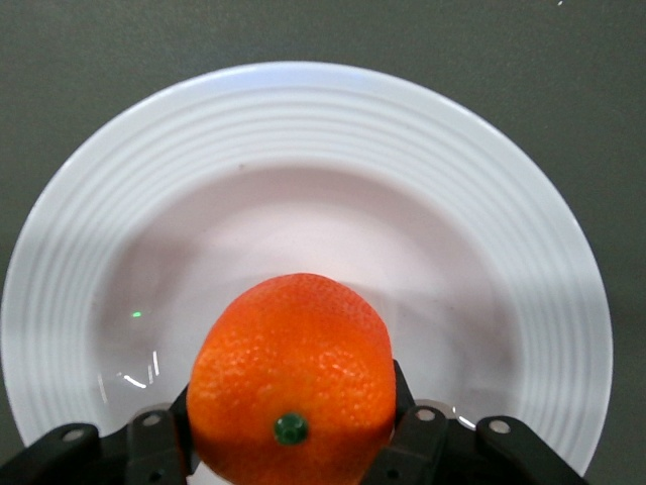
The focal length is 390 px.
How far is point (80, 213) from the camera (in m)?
0.14
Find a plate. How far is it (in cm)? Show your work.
Location: (505, 201)
Opposite edges: (17, 246), (599, 275)
Apparent span = sqrt((599 - 17)**2 + (275 - 246)**2) = 583 px
True span ~ 20.7 cm
Depth = focal length * true span / apparent span = 390 * 20.7 / 583 = 13.8 cm
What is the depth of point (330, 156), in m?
0.14
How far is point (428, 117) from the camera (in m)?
0.13
